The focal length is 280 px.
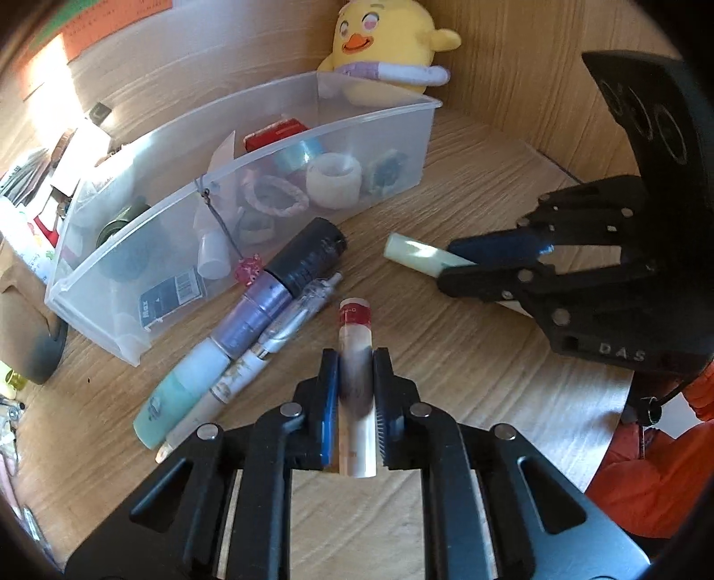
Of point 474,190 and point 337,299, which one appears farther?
point 474,190

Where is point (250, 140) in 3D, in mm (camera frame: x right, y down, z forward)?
(-98, -136, 212)

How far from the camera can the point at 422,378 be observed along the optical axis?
0.409ft

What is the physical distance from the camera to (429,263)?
0.142m

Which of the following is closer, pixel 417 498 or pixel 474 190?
pixel 417 498

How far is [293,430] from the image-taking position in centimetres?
7.1

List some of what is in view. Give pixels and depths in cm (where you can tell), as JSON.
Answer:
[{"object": "fat purple-and-black marker", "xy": [263, 308], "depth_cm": 12.5}, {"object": "red cap", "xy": [354, 315], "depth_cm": 12.7}, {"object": "thin pen", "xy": [277, 335], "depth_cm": 12.5}, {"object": "clear plastic bin", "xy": [393, 112]}]

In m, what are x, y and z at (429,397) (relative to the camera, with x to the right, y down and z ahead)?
(0.034, 0.051, 0.119)

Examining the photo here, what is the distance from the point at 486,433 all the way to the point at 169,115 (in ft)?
1.339

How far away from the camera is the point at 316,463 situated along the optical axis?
0.062 m

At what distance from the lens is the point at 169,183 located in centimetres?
20.3

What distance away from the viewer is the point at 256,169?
110 mm

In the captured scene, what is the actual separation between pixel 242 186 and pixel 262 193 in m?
0.013

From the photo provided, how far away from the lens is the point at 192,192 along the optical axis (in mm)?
94

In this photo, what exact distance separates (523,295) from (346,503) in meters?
0.118

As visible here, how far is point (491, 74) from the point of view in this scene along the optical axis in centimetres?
24.6

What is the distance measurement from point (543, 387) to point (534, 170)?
0.242 m

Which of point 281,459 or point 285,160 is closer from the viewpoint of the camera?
point 281,459
